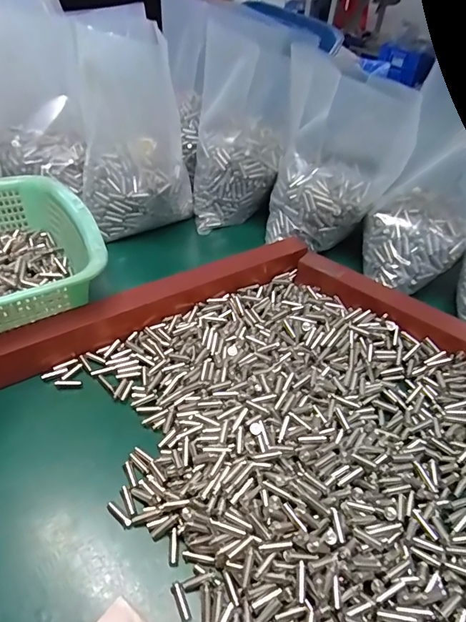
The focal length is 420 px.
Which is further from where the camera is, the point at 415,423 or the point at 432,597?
the point at 415,423

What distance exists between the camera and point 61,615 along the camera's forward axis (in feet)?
0.805

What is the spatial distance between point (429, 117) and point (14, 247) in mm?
440

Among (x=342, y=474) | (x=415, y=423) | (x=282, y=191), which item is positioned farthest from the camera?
(x=282, y=191)

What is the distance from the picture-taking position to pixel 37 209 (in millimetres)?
491

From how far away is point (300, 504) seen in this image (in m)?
0.274

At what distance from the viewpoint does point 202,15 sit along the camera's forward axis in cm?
48.4

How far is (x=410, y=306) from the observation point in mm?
421

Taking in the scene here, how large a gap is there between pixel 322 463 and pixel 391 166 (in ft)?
0.998

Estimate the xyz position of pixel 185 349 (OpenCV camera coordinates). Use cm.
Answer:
(-4.4, 3.6, 38.6)

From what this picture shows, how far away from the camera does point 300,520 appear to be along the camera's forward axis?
0.884 ft

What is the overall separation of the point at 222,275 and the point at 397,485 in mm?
243

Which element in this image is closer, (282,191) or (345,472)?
(345,472)

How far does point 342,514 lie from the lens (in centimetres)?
28.2

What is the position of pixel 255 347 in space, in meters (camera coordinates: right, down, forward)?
(0.021, 0.034, 0.387)

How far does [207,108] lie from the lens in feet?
1.688

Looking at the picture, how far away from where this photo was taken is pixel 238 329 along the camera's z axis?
41.1 centimetres

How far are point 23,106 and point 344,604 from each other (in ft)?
1.949

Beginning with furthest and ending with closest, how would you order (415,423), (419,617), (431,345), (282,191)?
(282,191) > (431,345) > (415,423) > (419,617)

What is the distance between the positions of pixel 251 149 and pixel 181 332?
254mm

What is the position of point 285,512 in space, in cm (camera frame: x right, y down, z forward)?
(3.4, 13.1, 27.4)

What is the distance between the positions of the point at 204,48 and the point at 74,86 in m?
0.160
